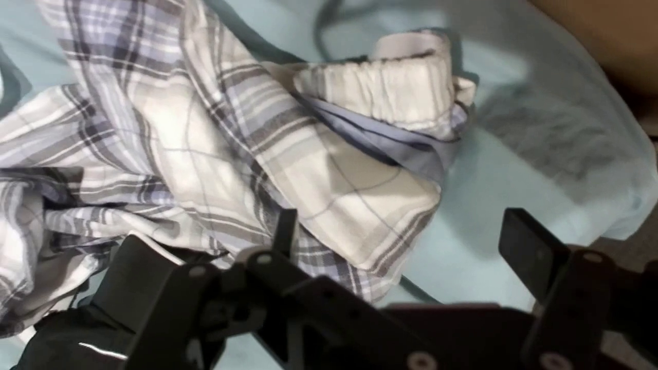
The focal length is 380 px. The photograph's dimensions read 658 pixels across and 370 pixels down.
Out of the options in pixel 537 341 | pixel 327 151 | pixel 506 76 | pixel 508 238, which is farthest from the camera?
pixel 506 76

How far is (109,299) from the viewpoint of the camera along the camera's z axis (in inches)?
12.47

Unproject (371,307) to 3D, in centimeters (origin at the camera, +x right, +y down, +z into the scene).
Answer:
(0.9, 2.8, 8.7)

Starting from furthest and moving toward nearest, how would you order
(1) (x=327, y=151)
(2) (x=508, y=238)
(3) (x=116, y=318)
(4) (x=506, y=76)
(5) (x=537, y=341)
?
1. (3) (x=116, y=318)
2. (4) (x=506, y=76)
3. (1) (x=327, y=151)
4. (2) (x=508, y=238)
5. (5) (x=537, y=341)

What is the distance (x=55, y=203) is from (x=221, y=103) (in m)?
0.21

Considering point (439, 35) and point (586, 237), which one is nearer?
point (439, 35)

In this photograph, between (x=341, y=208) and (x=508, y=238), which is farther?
(x=341, y=208)

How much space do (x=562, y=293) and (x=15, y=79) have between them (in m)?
0.43

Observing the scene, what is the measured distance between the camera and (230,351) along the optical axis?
1.171 feet

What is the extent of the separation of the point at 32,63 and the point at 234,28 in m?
0.19

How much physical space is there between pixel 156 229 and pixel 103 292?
8.5 centimetres

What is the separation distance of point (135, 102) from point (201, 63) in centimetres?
5.0

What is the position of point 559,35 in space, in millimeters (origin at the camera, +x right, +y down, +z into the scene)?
(169, -111, 279)

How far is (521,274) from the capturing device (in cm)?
14.5

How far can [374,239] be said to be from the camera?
0.792ft

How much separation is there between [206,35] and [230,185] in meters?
0.10

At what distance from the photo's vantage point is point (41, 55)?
0.33m

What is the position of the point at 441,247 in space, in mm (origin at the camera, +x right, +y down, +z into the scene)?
(90, 51, 309)

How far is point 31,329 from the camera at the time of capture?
371 mm

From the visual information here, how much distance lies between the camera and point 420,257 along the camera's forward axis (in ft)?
1.03

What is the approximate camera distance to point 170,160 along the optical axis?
249 millimetres

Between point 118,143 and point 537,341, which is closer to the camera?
point 537,341

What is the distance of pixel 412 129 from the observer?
22.0 centimetres
